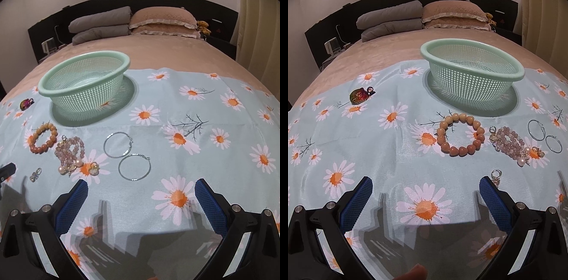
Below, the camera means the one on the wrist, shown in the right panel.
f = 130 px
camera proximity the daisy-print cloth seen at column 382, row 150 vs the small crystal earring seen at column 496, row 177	the small crystal earring
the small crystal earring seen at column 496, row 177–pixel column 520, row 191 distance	4 cm
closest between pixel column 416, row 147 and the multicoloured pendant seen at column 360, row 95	pixel column 416, row 147
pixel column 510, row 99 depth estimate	23 cm
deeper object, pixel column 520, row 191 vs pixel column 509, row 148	pixel column 509, row 148
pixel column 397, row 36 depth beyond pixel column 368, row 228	60 cm
